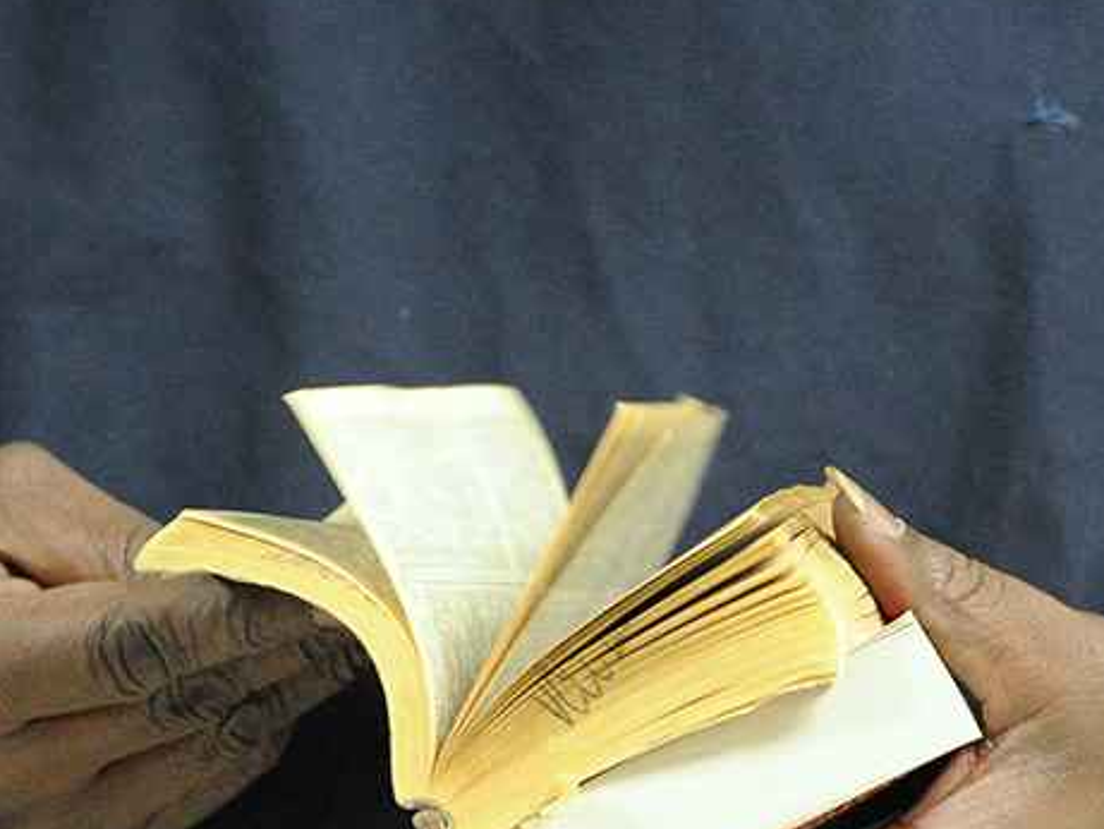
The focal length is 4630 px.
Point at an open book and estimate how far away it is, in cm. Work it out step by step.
Pixel: (585, 636)
Edge pixels: (178, 518), (904, 770)
Size in pixels = sqrt((904 - 178)^2 + (770 - 518)^2) = 768 px
Physical size: about 16.5 cm
Distance from the camera = focal length * physical size / size in pixels = 4630 * 16.5 / 768 = 99.5 cm
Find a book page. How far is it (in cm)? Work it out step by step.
Pixel: (444, 511)
Edge pixels: (403, 389), (489, 655)
Size in pixels = sqrt((489 - 403)^2 + (655 - 389)^2) = 280 px
Physical size: about 6.2 cm
Distance from the camera = focal length * physical size / size in pixels = 4630 * 6.2 / 280 = 102.5 cm
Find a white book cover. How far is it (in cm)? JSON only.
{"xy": [750, 777], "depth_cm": 99.9}
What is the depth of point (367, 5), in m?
1.18
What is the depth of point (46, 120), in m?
1.20
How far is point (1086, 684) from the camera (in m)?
1.05
